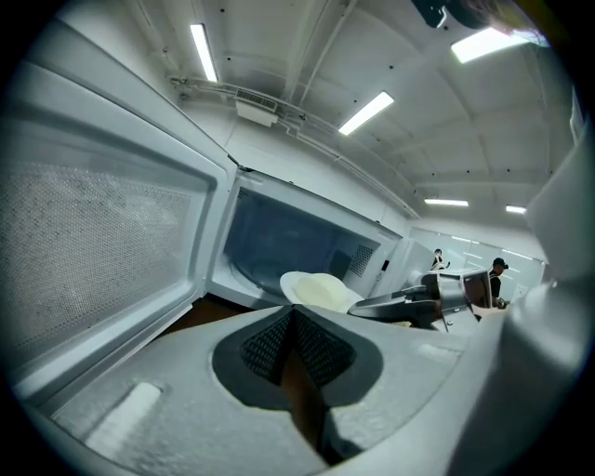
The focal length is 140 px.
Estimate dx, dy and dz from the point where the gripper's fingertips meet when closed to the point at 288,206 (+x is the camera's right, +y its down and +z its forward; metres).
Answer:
(-0.020, -0.104, 0.127)

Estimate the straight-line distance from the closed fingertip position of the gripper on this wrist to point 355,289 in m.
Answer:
0.218

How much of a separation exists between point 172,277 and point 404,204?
17.610ft

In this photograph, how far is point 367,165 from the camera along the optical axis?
3318 mm

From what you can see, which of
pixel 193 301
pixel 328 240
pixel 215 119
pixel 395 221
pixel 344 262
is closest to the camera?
pixel 193 301

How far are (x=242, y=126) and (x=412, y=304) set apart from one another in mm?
4124

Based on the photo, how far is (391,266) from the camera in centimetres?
25.2

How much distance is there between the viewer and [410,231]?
4.502 meters

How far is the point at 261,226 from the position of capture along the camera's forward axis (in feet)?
1.590

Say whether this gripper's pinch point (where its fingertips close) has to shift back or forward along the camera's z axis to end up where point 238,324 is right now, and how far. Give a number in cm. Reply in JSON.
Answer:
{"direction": "back", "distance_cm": 3.5}

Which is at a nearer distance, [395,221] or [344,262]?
[344,262]

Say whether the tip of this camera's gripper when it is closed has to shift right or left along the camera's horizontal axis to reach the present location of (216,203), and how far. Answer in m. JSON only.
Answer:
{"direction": "left", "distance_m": 0.118}

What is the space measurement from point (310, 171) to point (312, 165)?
18.1 cm

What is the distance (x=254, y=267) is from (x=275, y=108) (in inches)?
133.85

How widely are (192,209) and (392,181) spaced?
483.3 cm

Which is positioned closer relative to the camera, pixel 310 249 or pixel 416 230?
pixel 310 249

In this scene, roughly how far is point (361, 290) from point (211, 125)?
4.343 meters

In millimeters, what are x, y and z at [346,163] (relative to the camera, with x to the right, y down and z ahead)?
(1295, -1889, 3252)

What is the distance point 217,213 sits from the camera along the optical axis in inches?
7.38

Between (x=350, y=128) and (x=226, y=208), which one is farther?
(x=350, y=128)

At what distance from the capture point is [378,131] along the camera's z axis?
2.606 m

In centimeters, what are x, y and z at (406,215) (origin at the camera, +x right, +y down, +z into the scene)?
(402.9, -77.9, 430.4)

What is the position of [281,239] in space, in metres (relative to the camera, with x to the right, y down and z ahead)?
(-0.053, 0.010, 0.506)

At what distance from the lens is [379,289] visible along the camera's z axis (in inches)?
10.15

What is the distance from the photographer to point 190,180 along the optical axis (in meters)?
0.127

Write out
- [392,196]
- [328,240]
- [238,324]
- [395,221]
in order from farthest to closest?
1. [395,221]
2. [392,196]
3. [328,240]
4. [238,324]

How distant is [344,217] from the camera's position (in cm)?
23.7
